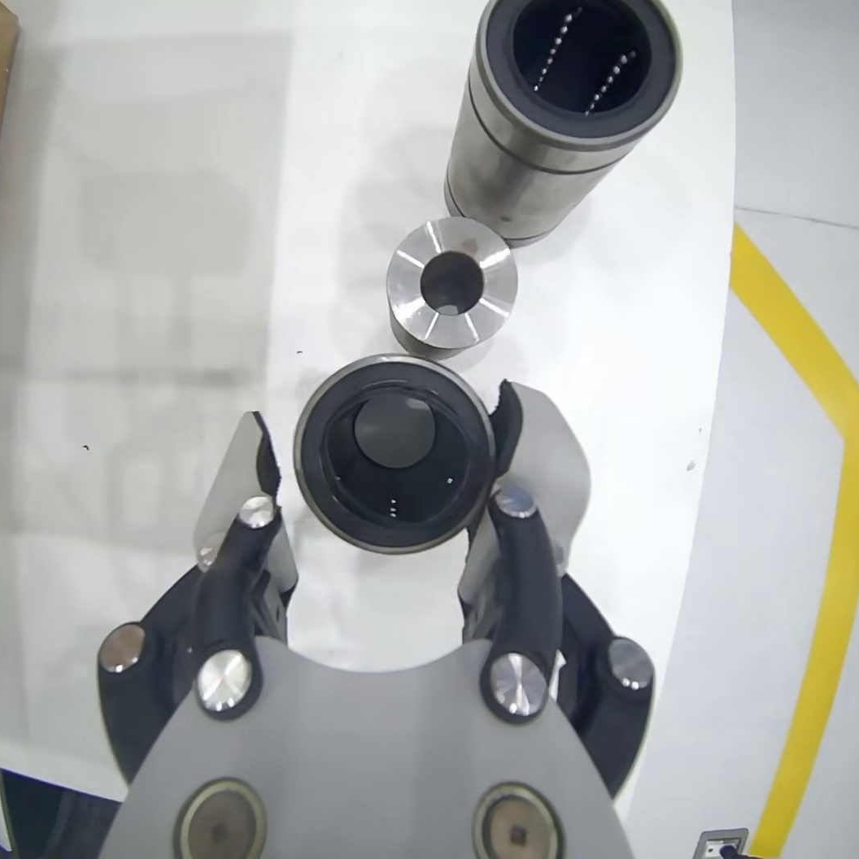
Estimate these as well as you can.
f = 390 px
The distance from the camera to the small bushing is 11.5 cm.
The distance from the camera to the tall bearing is 8.6 cm.
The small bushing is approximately 3.7 cm in width.
